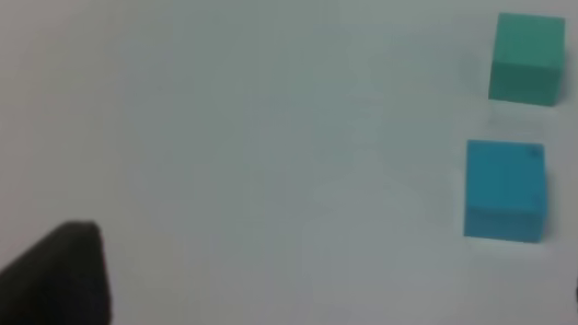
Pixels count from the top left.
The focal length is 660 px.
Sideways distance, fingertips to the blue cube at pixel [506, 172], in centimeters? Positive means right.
+10.4
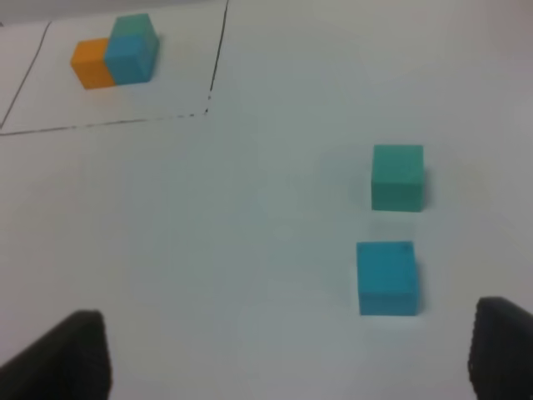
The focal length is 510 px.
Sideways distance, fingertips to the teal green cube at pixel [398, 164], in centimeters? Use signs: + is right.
+10.9
